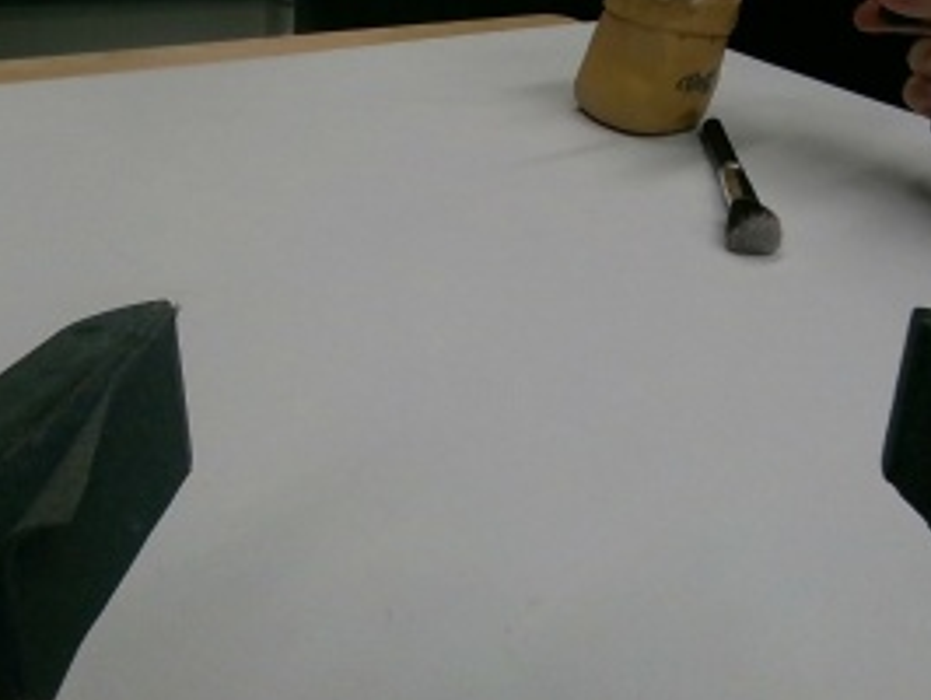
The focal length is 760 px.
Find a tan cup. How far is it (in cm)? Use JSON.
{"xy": [656, 47], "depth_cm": 41.1}
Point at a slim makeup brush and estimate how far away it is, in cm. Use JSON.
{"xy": [754, 232], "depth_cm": 32.8}
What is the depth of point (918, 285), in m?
0.337
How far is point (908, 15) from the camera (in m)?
0.367
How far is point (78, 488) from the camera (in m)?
0.068
